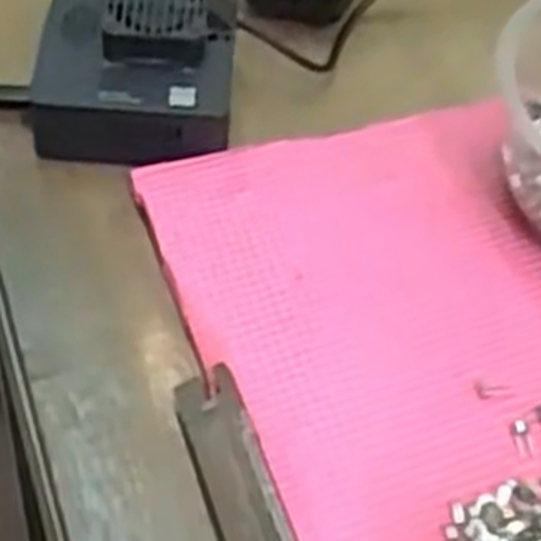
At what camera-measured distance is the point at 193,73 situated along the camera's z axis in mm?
443

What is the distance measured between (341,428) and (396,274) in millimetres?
64

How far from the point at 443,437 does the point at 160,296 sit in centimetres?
11.2

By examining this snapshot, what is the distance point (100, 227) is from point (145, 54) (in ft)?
0.228

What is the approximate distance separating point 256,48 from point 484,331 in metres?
0.154

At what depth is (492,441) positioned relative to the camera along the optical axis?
1.259 ft

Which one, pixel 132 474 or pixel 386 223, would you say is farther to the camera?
pixel 386 223

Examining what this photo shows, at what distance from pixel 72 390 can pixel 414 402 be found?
0.116m

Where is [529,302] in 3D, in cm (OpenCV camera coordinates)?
(9.2, 1.1, 42.2)

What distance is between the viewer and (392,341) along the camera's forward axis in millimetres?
405

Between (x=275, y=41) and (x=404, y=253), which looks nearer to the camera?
(x=404, y=253)

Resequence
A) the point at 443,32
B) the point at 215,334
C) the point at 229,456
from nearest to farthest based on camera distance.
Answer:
the point at 229,456, the point at 215,334, the point at 443,32

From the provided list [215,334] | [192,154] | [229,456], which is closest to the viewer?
[229,456]

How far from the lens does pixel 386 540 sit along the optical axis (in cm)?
36.3

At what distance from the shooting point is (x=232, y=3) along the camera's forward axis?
0.470 meters

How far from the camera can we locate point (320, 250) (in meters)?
0.422

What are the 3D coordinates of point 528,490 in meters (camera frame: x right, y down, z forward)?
(0.081, 0.069, 0.374)

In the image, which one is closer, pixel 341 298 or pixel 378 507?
pixel 378 507

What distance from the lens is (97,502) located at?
1.222ft

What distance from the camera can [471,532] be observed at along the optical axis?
0.362m

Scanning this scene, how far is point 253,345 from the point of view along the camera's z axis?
0.402 m

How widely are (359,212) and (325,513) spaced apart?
0.386 feet

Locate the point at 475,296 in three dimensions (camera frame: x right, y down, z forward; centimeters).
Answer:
(7.3, 0.9, 42.2)
